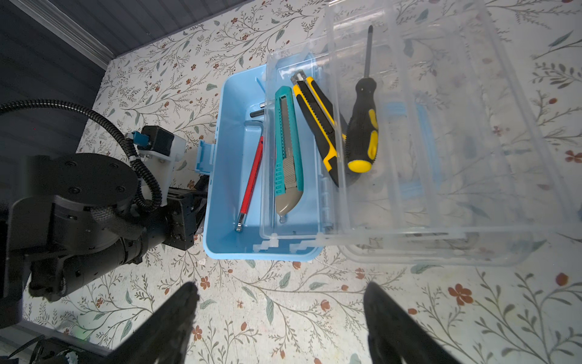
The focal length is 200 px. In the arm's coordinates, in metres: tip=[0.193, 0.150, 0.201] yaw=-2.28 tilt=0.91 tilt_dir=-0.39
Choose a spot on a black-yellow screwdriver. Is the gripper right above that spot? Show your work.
Black-yellow screwdriver: pixel (362, 126)
Spot straight below the gripper: (334, 274)
Gap right in the picture ≈ 0.051 m
Gap up in the picture ≈ 0.110 m
Picture right, in the arm's axes = (cos(yaw), sin(yaw)) = (cos(-2.28), sin(-2.28)) = (-0.651, -0.759)
Picture up, in the arm's axes = (-sin(yaw), cos(yaw)) = (0.759, -0.651)
Move = gap right · picture right + gap up · picture up = 0.051 · (-0.651, -0.759) + 0.110 · (0.759, -0.651) = (0.050, -0.110) m
Goal = tip + move = (0.193, 0.150) + (0.050, -0.110) = (0.243, 0.040) m
Length of the move = √(0.050² + (-0.110)²) = 0.121 m
Lined up (within 0.02 m)? 0.121 ≥ 0.02, so no
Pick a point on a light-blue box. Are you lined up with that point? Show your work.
Light-blue box: pixel (227, 158)
Spot straight below the gripper: (334, 274)
Gap right in the picture ≈ -0.151 m
Gap up in the picture ≈ 0.162 m
Picture right, in the arm's axes = (cos(yaw), sin(yaw)) = (cos(-2.28), sin(-2.28)) = (-0.651, -0.759)
Picture up, in the arm's axes = (-sin(yaw), cos(yaw)) = (0.759, -0.651)
Move = gap right · picture right + gap up · picture up = -0.151 · (-0.651, -0.759) + 0.162 · (0.759, -0.651) = (0.221, 0.009) m
Goal = tip + move = (0.193, 0.150) + (0.221, 0.009) = (0.414, 0.159) m
Length of the move = √(0.221² + 0.009²) = 0.221 m
Lined up (within 0.02 m)? 0.221 ≥ 0.02, so no
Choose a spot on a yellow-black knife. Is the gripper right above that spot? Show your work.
Yellow-black knife: pixel (317, 120)
Spot straight below the gripper: (334, 274)
Gap right in the picture ≈ 0.009 m, ignoring height (the point only appears left of the landing spot because of the viewpoint)
Gap up in the picture ≈ 0.154 m
Picture right, in the arm's axes = (cos(yaw), sin(yaw)) = (cos(-2.28), sin(-2.28)) = (-0.651, -0.759)
Picture up, in the arm's axes = (-sin(yaw), cos(yaw)) = (0.759, -0.651)
Move = gap right · picture right + gap up · picture up = 0.009 · (-0.651, -0.759) + 0.154 · (0.759, -0.651) = (0.111, -0.107) m
Goal = tip + move = (0.193, 0.150) + (0.111, -0.107) = (0.304, 0.043) m
Length of the move = √(0.111² + (-0.107)²) = 0.154 m
Lined up (within 0.02 m)? 0.154 ≥ 0.02, so no
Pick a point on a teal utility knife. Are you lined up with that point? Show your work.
Teal utility knife: pixel (286, 151)
Spot straight below the gripper: (334, 274)
Gap right in the picture ≈ -0.031 m
Gap up in the picture ≈ 0.127 m
Picture right, in the arm's axes = (cos(yaw), sin(yaw)) = (cos(-2.28), sin(-2.28)) = (-0.651, -0.759)
Picture up, in the arm's axes = (-sin(yaw), cos(yaw)) = (0.759, -0.651)
Move = gap right · picture right + gap up · picture up = -0.031 · (-0.651, -0.759) + 0.127 · (0.759, -0.651) = (0.117, -0.059) m
Goal = tip + move = (0.193, 0.150) + (0.117, -0.059) = (0.310, 0.091) m
Length of the move = √(0.117² + (-0.059)²) = 0.131 m
Lined up (within 0.02 m)? 0.131 ≥ 0.02, so no
